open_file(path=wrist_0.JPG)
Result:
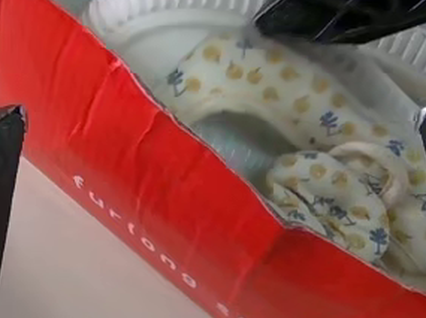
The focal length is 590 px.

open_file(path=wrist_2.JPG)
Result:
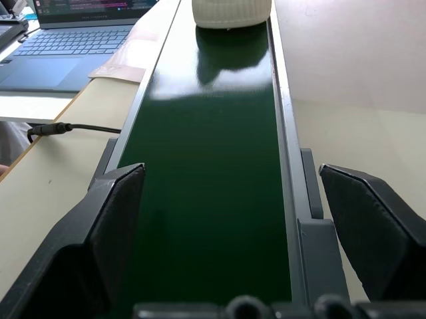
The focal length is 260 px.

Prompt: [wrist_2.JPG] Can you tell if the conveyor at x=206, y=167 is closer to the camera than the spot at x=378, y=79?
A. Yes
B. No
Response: A. Yes

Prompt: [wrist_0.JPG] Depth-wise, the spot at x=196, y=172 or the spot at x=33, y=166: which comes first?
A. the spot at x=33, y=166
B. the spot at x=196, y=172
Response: B. the spot at x=196, y=172

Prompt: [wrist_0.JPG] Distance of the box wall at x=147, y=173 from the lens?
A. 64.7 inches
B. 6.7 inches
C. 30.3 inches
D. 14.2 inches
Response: B. 6.7 inches

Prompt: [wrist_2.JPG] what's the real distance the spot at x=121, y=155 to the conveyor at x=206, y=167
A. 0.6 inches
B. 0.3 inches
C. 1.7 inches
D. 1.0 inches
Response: C. 1.7 inches

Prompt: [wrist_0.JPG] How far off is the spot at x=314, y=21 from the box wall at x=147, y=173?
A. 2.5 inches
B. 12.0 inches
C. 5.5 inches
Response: A. 2.5 inches

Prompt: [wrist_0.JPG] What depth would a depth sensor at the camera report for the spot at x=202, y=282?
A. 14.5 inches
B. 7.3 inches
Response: B. 7.3 inches

